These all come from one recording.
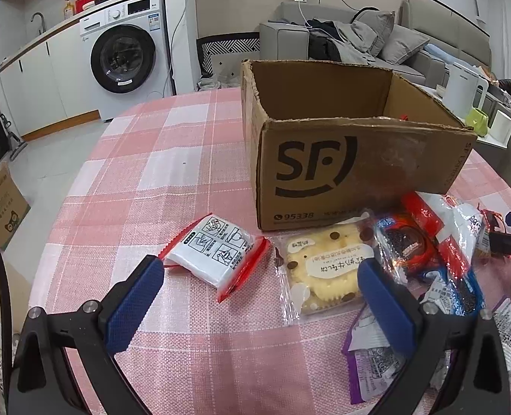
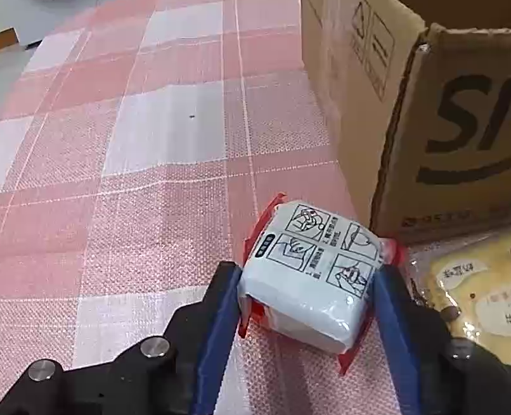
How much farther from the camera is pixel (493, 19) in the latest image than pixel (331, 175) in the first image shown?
80mm.
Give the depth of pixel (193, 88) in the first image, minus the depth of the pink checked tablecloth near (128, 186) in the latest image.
1484mm.
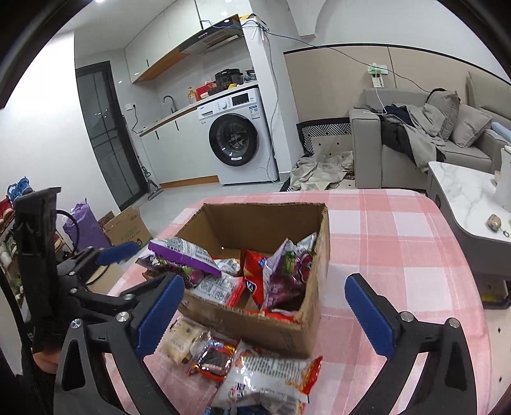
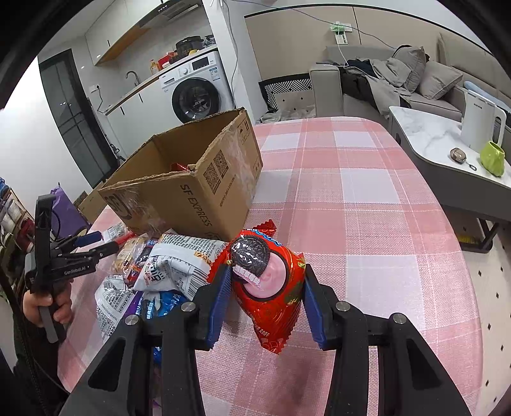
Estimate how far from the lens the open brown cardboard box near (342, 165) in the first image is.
170mm.
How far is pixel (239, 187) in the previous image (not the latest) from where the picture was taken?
2206mm.
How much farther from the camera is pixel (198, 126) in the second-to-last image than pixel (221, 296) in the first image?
1783mm.
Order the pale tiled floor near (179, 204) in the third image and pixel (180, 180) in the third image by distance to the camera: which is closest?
The pale tiled floor near (179, 204) in the third image.
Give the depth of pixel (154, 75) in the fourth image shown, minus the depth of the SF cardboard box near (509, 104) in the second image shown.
1345mm.
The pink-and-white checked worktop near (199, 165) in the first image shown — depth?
312mm.
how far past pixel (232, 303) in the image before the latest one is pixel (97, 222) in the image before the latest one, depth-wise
937mm.
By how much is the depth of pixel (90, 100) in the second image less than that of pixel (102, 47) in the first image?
844mm.
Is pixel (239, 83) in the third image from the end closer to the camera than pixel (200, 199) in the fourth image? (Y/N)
N.
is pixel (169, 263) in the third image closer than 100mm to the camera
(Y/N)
N.
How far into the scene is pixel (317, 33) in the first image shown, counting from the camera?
1355mm.
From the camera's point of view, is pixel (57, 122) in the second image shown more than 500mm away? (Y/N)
N.
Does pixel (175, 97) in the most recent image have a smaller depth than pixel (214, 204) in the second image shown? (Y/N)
N.
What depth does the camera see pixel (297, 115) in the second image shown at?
267mm.
